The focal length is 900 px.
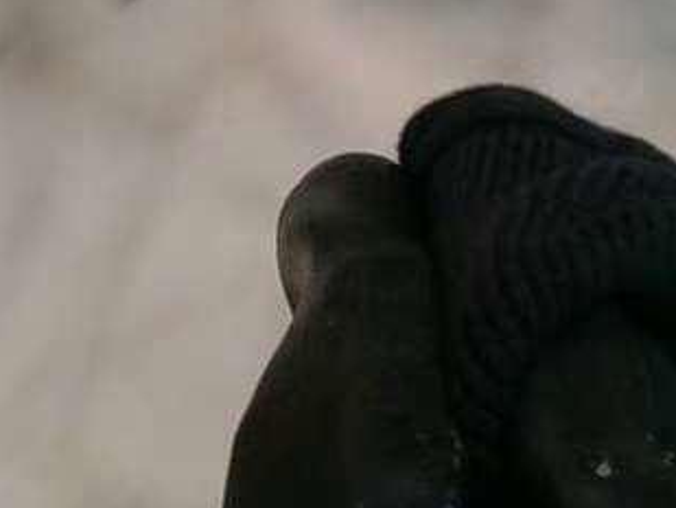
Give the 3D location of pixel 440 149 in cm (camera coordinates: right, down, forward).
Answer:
(1.0, -1.0, 8.4)

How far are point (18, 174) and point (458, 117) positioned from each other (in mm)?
786

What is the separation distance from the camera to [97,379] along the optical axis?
77.7cm

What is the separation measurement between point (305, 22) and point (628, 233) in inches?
31.10

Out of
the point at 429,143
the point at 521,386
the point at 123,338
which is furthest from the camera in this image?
the point at 123,338

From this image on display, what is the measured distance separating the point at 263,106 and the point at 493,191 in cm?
74.8

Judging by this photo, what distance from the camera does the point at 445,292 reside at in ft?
0.21

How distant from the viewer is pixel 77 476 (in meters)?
0.78

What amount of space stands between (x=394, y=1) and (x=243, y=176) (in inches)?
8.69

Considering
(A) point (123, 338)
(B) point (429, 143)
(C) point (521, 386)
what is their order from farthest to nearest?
(A) point (123, 338) → (B) point (429, 143) → (C) point (521, 386)

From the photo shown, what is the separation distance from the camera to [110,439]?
2.528ft

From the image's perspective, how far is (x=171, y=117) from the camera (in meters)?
0.81

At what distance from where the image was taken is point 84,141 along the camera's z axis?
810mm

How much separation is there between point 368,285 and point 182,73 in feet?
2.57

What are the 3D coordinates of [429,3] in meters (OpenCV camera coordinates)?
(0.087, -0.237, 0.818)

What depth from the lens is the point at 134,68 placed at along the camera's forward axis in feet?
2.70

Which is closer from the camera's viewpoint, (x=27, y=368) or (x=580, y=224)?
(x=580, y=224)

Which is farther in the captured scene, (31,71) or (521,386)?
(31,71)

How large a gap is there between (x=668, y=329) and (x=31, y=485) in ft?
2.59

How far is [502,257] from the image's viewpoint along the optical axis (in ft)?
0.20

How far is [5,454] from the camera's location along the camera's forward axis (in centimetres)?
78.6

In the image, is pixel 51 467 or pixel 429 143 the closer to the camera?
pixel 429 143

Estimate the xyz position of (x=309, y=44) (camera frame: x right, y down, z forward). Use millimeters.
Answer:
(-27, -196, 815)
